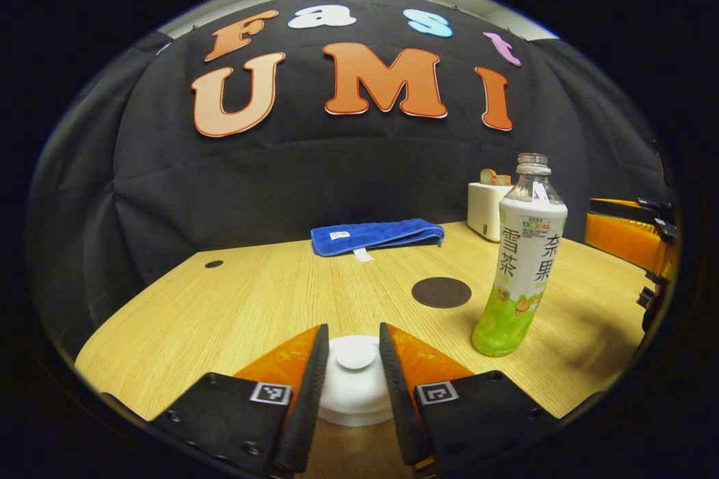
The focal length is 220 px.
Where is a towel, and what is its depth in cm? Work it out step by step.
Location: (377, 235)
Endpoints: (312, 243), (444, 232)
Size in pixels = √((444 − 312)² + (243 − 232)²) = 132 px
True size ≈ 35.9 cm
Depth = focal length × true size / size in pixels = 220 × 35.9 / 132 = 59.8 cm
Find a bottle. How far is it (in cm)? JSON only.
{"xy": [520, 261], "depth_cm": 13.1}
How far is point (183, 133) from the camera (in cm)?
46.3
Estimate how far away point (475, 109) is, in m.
0.497
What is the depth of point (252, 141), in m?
0.521
